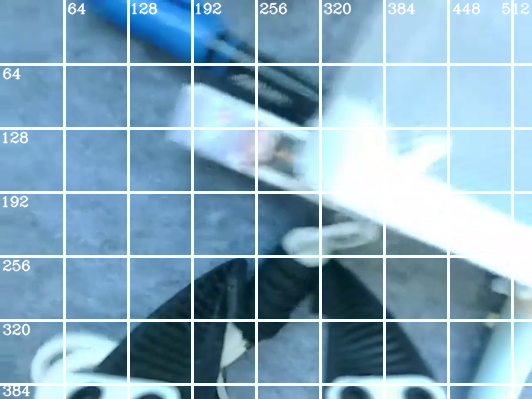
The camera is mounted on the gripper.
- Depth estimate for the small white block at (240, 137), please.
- The depth is 9.2 centimeters.
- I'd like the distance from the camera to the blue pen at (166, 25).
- I'd say 9.0 centimeters.
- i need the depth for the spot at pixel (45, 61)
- Approximately 10.6 centimeters.
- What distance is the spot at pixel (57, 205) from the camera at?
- The camera is 11.8 centimeters from the spot at pixel (57, 205).
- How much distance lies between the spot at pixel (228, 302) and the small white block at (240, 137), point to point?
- 4.7 centimeters or so.
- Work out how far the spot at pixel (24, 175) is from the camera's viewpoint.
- Roughly 11.6 centimeters from the viewpoint.
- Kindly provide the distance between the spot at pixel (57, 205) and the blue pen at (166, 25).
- The distance is about 6.7 centimeters.
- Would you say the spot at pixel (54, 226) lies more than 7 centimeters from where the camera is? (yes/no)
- Yes
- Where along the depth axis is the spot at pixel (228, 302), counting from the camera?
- 10.6 centimeters from the camera.
